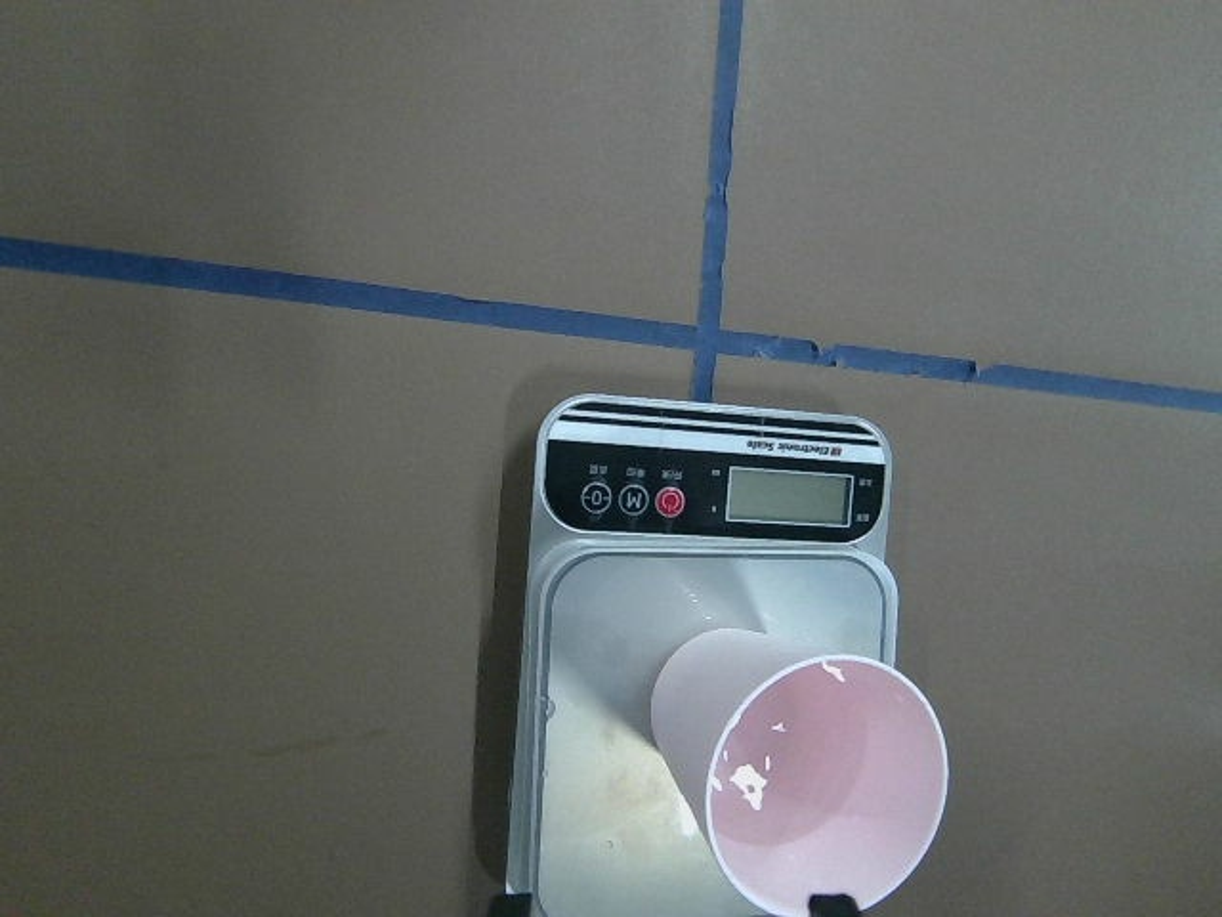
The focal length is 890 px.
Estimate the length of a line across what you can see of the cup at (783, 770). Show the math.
True span ≈ 7.6 cm
Edges: (696, 816), (925, 697)
Span in pixels = √((925 - 696)² + (816 - 697)²) = 258 px
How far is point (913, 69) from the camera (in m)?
0.380
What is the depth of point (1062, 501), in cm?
41.1
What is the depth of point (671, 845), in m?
0.332
